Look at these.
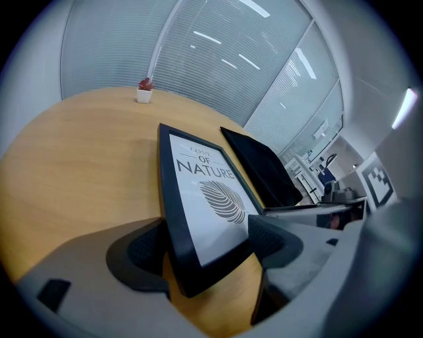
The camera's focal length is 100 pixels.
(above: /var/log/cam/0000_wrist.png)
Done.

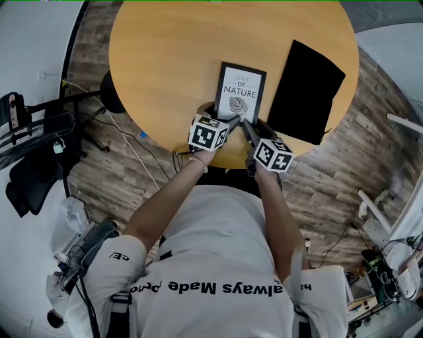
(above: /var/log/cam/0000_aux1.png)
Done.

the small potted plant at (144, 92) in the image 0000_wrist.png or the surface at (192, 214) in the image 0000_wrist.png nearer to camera surface at (192, 214) in the image 0000_wrist.png
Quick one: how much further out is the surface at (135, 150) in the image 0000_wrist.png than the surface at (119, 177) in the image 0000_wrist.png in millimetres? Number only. 37
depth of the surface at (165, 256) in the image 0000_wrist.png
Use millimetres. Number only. 81
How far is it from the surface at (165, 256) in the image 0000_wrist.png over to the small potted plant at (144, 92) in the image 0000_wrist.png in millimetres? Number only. 420
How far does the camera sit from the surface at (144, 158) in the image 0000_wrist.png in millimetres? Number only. 139
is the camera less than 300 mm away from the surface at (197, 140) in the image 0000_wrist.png Yes.
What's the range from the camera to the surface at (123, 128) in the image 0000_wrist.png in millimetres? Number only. 161
